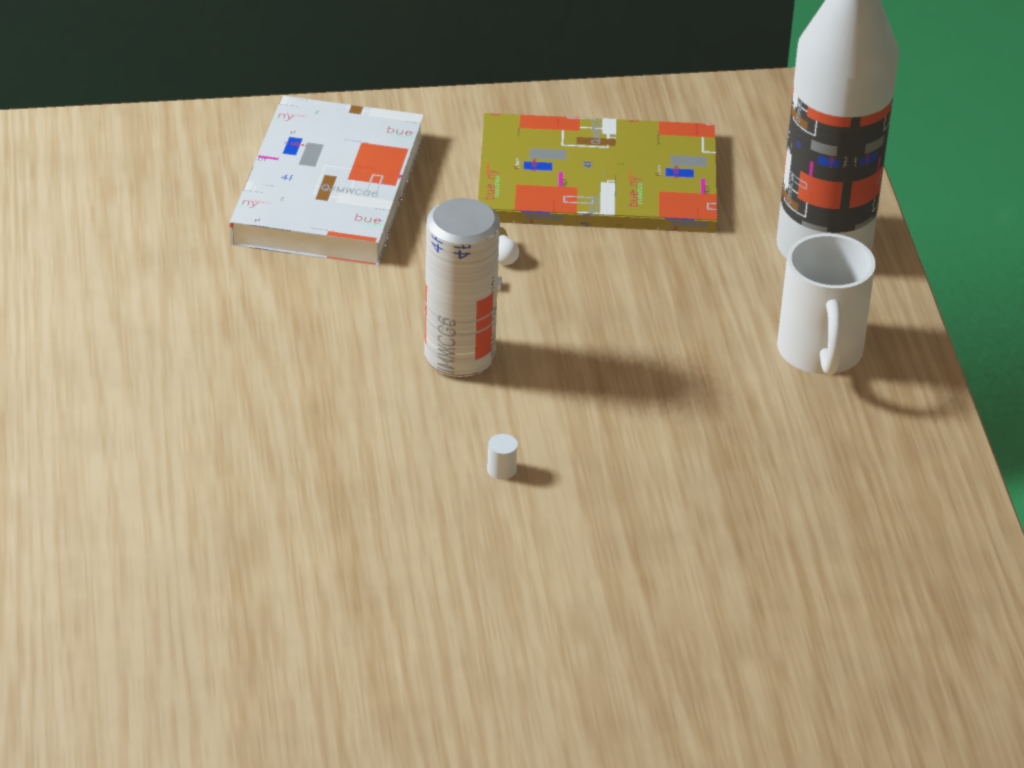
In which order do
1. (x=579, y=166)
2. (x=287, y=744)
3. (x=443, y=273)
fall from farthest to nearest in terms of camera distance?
1. (x=579, y=166)
2. (x=443, y=273)
3. (x=287, y=744)

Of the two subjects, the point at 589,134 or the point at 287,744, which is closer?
the point at 287,744

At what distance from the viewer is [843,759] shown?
2.049 meters

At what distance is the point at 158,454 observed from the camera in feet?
7.396

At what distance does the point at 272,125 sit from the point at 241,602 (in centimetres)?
52.5

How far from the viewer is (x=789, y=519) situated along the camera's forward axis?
222.3 cm

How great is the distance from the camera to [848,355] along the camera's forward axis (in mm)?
2341

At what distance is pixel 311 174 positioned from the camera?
247.6 centimetres

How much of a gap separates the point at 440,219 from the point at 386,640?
32.6 centimetres

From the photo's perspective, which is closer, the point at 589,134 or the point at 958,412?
the point at 958,412

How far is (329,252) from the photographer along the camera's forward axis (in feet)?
7.975

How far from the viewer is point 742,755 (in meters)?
2.049

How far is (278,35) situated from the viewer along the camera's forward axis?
2.832m

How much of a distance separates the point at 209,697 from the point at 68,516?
0.205m

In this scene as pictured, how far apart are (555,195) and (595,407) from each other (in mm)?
243

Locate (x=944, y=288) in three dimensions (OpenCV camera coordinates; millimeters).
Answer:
(507, -112, 3651)

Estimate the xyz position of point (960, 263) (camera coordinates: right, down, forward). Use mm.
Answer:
(531, -143, 3688)
